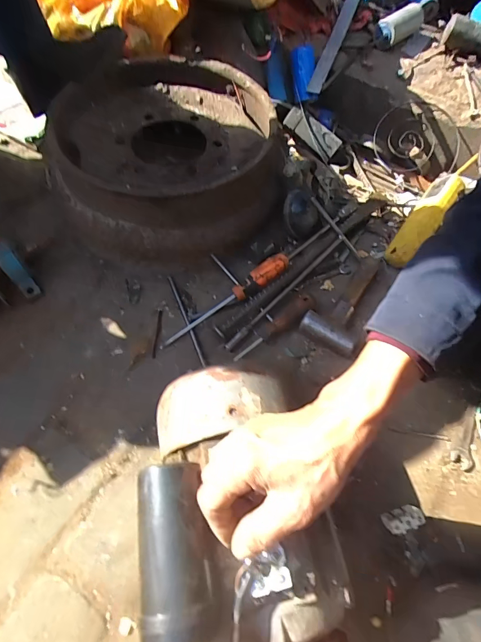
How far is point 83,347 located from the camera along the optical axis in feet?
1.914

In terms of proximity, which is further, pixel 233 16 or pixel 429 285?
pixel 233 16

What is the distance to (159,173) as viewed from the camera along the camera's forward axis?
63.0 cm

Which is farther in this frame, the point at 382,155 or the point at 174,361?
the point at 382,155

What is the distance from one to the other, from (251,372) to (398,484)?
287 millimetres

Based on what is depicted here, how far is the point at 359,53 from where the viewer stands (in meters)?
0.742

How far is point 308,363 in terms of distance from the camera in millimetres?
582

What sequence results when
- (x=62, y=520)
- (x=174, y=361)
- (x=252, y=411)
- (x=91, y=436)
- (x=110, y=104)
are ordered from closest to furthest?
(x=252, y=411) < (x=62, y=520) < (x=91, y=436) < (x=174, y=361) < (x=110, y=104)

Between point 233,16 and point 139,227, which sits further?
point 233,16

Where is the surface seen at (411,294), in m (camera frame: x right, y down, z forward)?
(0.138, -0.021, 0.291)

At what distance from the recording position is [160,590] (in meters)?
0.262

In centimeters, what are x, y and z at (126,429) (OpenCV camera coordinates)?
(-16.3, 15.5, 52.4)

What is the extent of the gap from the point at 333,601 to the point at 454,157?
2.580ft

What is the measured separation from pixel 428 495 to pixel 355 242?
1.475 ft

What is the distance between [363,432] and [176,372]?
1.162 feet

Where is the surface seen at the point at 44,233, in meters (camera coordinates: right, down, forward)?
(-0.386, -0.172, 0.714)

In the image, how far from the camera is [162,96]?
748mm

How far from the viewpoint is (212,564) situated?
1.010ft

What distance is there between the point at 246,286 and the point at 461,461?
0.408 meters

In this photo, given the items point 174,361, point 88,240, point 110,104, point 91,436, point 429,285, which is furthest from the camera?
point 110,104

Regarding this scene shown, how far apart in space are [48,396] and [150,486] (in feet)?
1.080

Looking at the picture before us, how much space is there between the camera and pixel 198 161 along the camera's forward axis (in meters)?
0.657

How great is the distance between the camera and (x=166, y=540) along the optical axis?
0.901 feet
